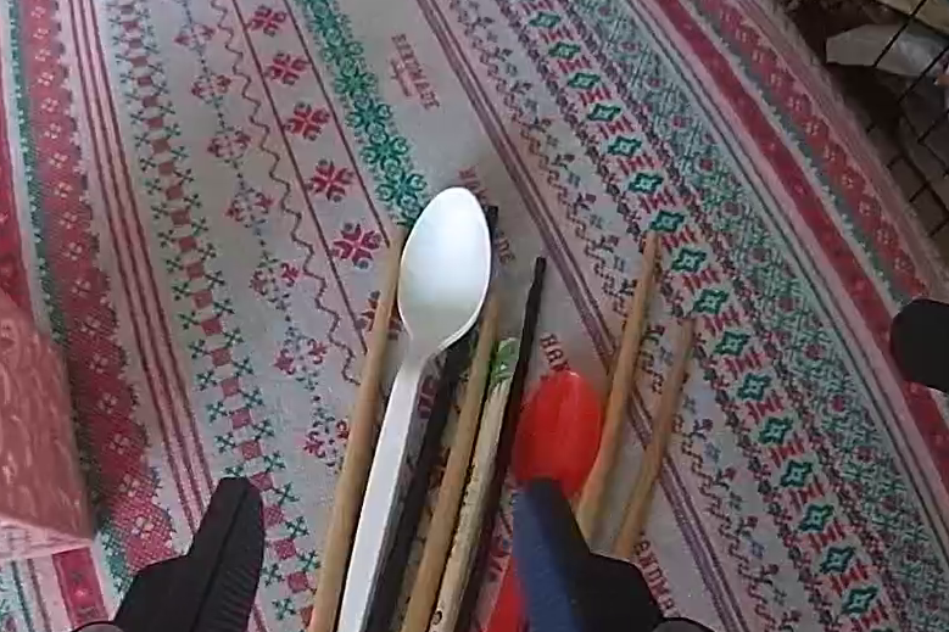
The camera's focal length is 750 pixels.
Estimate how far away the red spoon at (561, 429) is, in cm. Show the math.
Actual size ≈ 2.8 cm
Endpoints: (518, 420), (600, 438)
Size in the image = √((600 − 518)² + (438 − 420)²) = 84 px
Distance from the camera = focal length × actual size / size in the image = 750 × 2.8 / 84 = 25.0 cm
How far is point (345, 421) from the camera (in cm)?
24.4
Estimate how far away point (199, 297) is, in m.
0.26
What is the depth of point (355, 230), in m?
0.27
